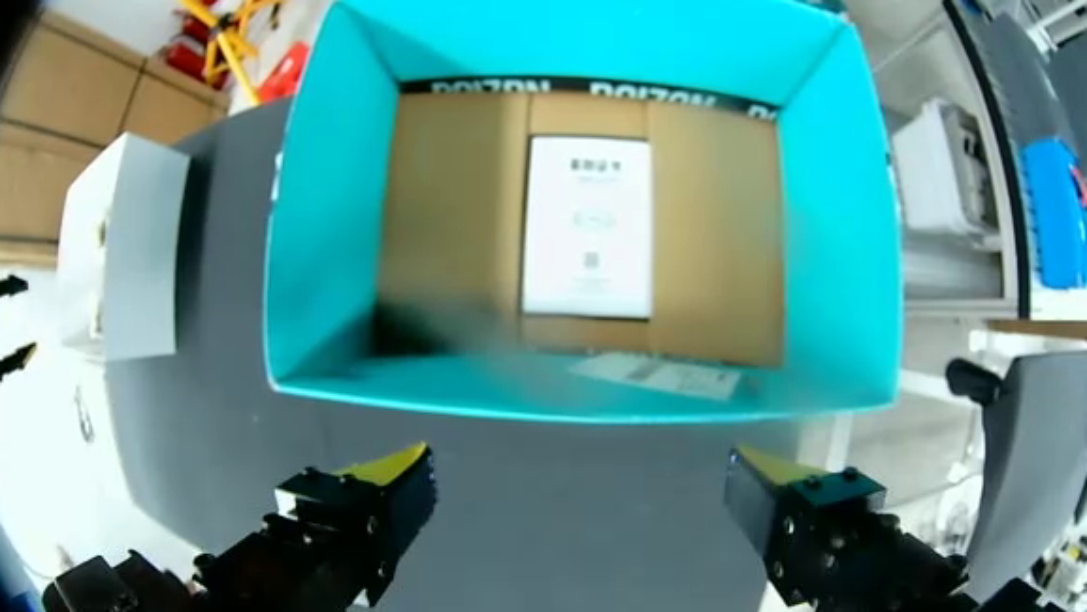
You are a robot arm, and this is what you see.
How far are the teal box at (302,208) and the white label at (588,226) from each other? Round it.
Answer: around 24 centimeters
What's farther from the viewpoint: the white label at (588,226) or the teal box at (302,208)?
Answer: the white label
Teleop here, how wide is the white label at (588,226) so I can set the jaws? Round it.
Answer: around 11 centimeters
